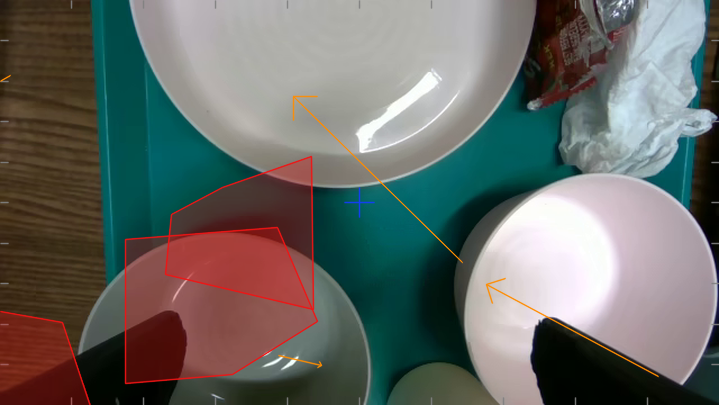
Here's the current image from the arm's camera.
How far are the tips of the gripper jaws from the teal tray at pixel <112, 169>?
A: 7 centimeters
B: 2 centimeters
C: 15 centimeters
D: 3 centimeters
C
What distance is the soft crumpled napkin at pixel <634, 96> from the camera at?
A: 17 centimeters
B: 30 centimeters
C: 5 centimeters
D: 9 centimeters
A
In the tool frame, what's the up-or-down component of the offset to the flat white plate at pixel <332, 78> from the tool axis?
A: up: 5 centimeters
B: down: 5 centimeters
A
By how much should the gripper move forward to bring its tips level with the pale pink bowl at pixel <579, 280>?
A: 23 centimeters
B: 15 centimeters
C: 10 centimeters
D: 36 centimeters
C
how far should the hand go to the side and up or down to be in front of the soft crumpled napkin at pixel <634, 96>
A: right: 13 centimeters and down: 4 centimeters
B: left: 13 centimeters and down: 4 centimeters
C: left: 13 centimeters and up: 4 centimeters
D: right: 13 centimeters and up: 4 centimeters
D
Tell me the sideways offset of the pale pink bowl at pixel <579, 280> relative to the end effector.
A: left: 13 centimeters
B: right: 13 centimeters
B
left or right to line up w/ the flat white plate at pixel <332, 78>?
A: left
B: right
A
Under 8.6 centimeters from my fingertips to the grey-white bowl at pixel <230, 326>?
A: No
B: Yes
A
